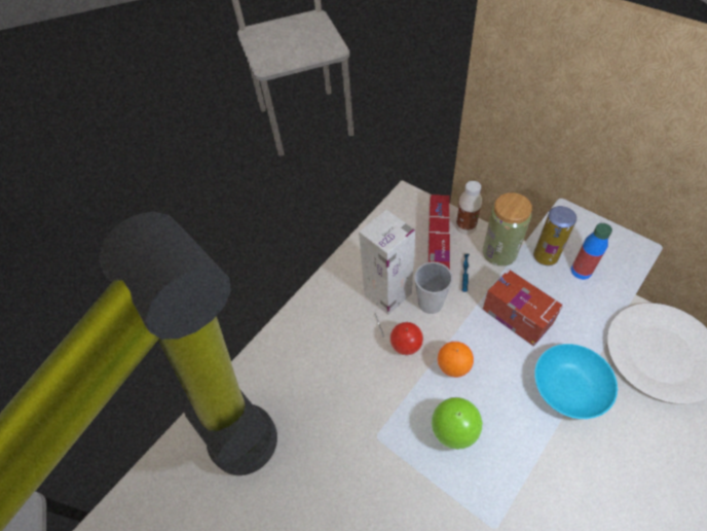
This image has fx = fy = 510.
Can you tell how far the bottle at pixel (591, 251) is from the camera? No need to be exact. 95 cm.
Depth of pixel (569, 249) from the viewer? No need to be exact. 107 cm.
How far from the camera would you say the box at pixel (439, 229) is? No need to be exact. 107 cm.
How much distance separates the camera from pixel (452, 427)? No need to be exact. 79 cm.
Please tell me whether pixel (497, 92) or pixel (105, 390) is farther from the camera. Pixel (497, 92).
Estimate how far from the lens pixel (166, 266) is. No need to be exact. 46 cm.
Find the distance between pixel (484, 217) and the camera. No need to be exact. 159 cm.
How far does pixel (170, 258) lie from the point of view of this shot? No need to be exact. 47 cm.
